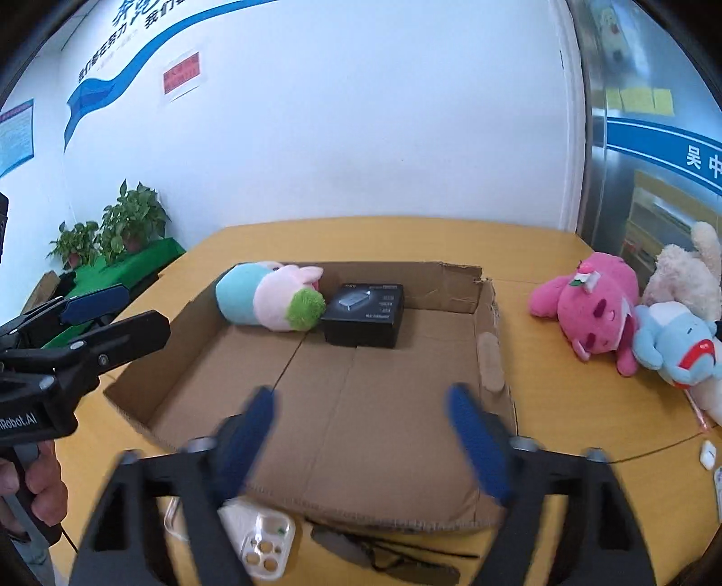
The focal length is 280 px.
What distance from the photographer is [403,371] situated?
0.34 metres

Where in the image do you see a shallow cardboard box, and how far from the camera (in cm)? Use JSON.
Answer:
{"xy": [490, 315], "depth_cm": 32.1}

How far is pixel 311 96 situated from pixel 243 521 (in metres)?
1.01

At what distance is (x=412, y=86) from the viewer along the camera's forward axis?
60.6cm

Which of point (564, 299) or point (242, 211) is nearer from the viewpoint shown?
point (564, 299)

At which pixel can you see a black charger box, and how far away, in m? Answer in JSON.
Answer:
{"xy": [366, 313], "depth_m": 0.370}

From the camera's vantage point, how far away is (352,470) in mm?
245

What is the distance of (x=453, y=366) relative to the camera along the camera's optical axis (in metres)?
0.34

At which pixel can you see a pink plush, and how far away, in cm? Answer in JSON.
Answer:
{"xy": [587, 304], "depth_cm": 29.1}

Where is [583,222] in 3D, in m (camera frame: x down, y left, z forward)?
(-0.304, -0.748, 0.673)

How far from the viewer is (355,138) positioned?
2.439ft

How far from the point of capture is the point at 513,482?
6.0 centimetres

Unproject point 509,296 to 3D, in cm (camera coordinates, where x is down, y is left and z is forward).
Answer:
(-2.9, -27.6, 46.5)

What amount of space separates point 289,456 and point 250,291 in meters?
0.24

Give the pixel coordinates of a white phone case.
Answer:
[262,543]

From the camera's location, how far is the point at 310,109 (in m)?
0.70

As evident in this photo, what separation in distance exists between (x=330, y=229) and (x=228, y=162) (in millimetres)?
518

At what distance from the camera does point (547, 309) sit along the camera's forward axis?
1.259 ft

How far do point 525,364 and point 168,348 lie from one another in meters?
0.51

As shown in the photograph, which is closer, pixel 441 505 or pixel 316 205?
pixel 441 505

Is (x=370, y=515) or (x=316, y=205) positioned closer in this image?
(x=370, y=515)
